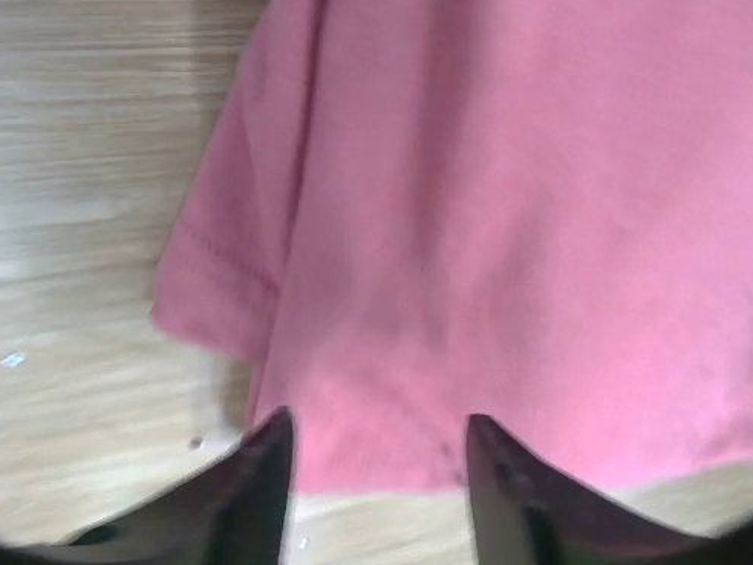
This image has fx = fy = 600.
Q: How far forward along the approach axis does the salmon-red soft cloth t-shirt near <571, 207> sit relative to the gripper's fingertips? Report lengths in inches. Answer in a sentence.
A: The axial distance from the jaws to the salmon-red soft cloth t-shirt near <571, 207> is 1.8 inches.
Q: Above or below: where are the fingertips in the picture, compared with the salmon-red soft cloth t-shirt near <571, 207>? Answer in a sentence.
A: The fingertips appear below the salmon-red soft cloth t-shirt near <571, 207> in the picture.
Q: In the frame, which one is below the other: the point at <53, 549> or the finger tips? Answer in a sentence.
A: The point at <53, 549> appears below the finger tips in the frame.
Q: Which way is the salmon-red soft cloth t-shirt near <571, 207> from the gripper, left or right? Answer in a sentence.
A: For alignment with the salmon-red soft cloth t-shirt near <571, 207>, the direction of travel is right.
